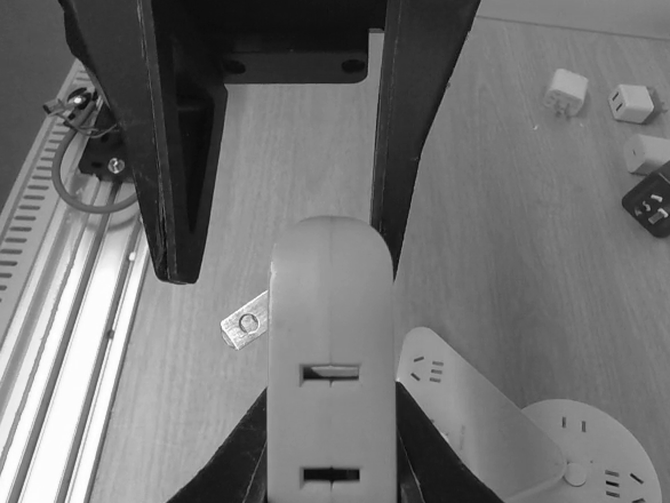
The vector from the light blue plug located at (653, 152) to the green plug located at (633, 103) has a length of 8.0 cm.
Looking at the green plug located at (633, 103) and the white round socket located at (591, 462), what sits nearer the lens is the white round socket.
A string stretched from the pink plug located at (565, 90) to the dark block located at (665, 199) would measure 16.9 cm.
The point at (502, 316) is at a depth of 39.8 cm.
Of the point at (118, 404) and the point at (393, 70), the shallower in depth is the point at (393, 70).
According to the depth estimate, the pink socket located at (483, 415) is 30.1 cm from the camera.
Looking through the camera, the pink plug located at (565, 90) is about 51.8 cm away.
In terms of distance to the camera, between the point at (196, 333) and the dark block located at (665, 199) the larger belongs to the dark block located at (665, 199).
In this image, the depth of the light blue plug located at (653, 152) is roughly 48.2 cm.
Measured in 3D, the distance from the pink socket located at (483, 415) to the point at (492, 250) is 17.8 cm.
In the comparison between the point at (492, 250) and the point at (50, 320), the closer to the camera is the point at (50, 320).
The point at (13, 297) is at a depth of 35.5 cm.
